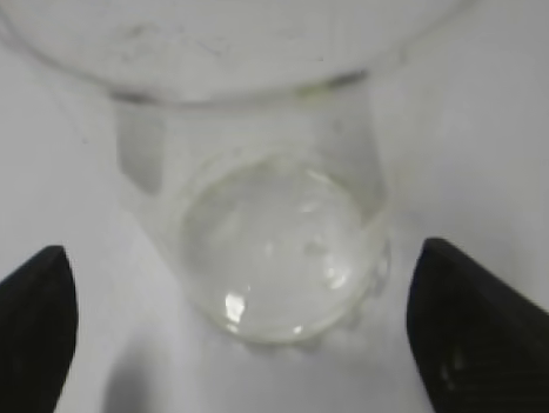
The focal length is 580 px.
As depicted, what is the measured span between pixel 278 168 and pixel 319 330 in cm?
4.9

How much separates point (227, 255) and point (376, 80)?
0.251 ft

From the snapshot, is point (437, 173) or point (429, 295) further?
point (437, 173)

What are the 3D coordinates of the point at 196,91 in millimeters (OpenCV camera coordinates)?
(-25, -38, 186)

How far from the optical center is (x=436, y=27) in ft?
0.643

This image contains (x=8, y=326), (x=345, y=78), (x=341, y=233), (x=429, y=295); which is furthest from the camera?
(x=345, y=78)

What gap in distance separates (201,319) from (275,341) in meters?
0.019

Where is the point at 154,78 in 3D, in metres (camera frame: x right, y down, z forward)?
(-0.040, -0.043, 0.190)

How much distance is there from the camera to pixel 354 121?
0.579ft

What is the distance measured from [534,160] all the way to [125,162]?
11.8 centimetres

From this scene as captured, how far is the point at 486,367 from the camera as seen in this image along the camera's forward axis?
96 mm

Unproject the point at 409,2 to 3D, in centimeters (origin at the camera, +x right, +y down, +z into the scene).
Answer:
(4.8, -7.2, 20.4)

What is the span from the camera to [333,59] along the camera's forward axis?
0.626 feet

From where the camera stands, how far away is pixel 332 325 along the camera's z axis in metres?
0.143

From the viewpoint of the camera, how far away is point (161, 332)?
0.472 ft

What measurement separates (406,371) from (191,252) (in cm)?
6.1

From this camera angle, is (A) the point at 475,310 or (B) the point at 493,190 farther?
(B) the point at 493,190

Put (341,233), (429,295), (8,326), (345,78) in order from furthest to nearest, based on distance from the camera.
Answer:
(345,78) → (341,233) → (429,295) → (8,326)

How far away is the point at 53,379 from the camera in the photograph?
0.352ft

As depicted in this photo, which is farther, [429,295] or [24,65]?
[24,65]

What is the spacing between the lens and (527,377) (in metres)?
0.084

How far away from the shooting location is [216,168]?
16.9 centimetres

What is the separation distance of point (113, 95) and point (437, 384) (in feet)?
0.432
